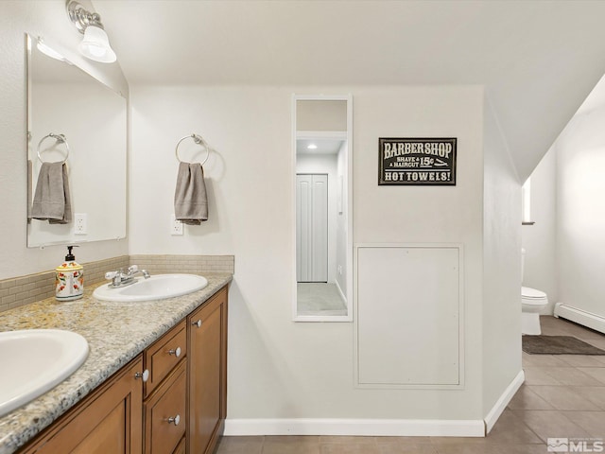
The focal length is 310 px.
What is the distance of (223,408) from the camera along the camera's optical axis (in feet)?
5.79

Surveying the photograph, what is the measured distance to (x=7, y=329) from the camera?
91 centimetres

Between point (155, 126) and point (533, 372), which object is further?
point (533, 372)

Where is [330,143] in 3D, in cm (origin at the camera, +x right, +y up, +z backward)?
(17, 51, -186)

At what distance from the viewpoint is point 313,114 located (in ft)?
6.07

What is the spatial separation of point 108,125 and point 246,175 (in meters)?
0.78

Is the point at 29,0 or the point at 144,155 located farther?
the point at 144,155

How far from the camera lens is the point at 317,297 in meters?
1.86

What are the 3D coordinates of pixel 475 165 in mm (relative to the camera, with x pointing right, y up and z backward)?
(1035, 364, -1821)

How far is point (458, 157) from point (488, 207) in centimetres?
36

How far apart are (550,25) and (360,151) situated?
109 cm

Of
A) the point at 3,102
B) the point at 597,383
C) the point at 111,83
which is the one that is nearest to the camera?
the point at 3,102

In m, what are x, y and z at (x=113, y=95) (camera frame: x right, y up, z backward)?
(-1.05, 0.74, -1.71)

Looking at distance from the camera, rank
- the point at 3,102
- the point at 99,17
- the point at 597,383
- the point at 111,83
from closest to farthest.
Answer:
the point at 3,102 → the point at 99,17 → the point at 111,83 → the point at 597,383

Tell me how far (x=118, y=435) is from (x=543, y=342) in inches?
144

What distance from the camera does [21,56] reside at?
3.94 ft

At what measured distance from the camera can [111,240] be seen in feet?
5.60

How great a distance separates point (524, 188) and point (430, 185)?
2.83 m

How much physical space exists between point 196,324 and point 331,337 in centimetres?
85

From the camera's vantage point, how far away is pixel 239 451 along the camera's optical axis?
168 cm

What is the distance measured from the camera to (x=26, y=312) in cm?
107

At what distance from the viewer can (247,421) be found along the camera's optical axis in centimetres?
183
